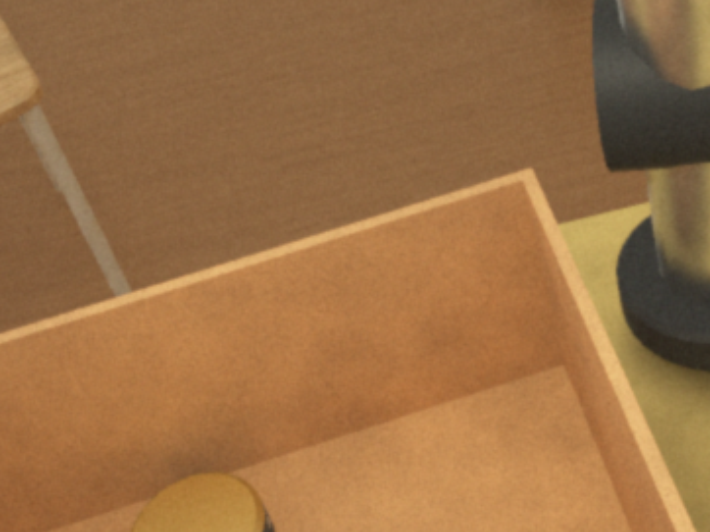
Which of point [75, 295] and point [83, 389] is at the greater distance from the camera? Point [75, 295]
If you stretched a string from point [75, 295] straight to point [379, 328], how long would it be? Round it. Roughly 67 inches
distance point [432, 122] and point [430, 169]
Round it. Roughly 5 inches
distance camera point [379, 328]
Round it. Roughly 35 inches
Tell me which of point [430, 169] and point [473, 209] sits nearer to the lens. Point [473, 209]
